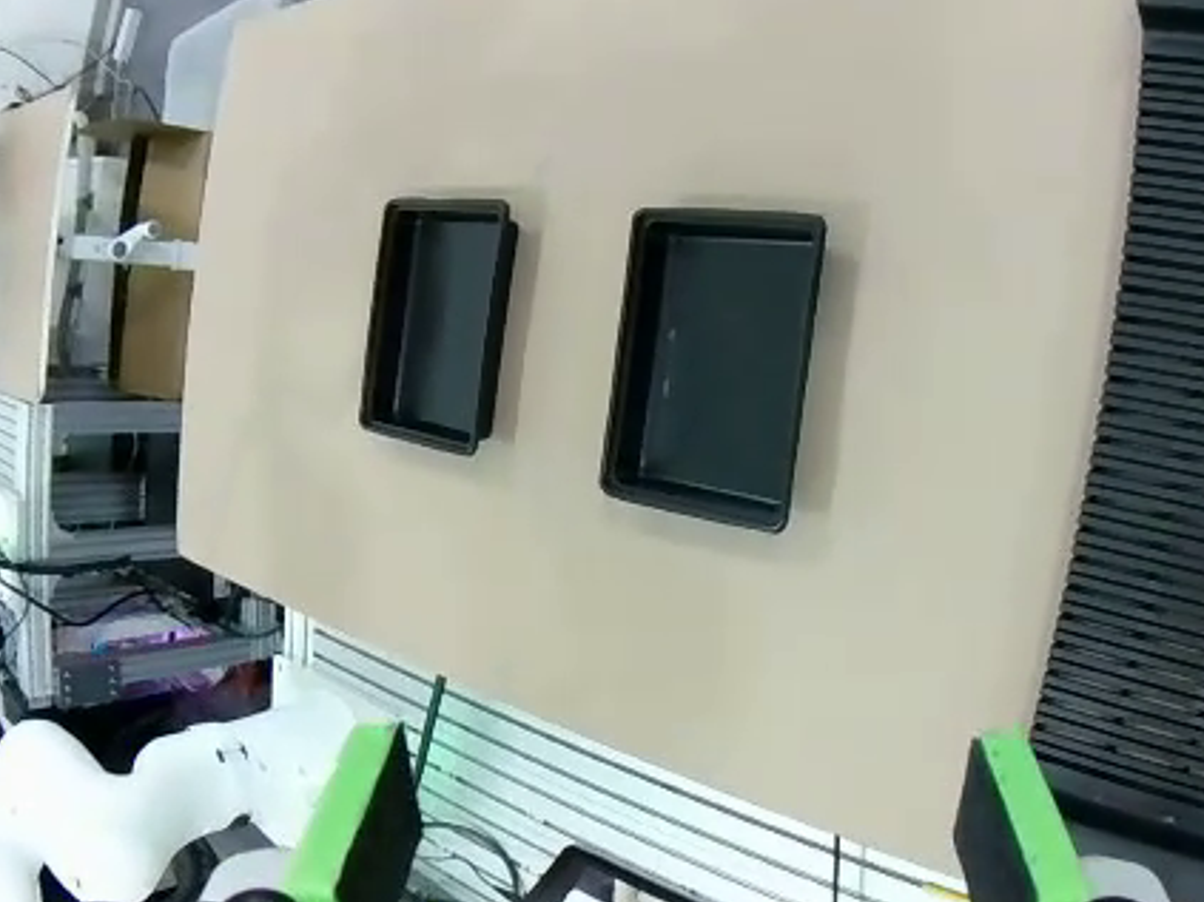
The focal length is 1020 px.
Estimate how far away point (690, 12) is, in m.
0.652
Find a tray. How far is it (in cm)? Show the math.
Position in the image: (718, 303)
Opposite edges: (691, 514), (732, 212)
Apparent size = √((732 - 691)² + (514 - 212)²) = 305 px
Actual size ≈ 18.9 cm
Depth = focal length × actual size / apparent size = 1020 × 18.9 / 305 = 63.2 cm
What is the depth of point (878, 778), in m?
0.597
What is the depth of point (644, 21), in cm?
67.5
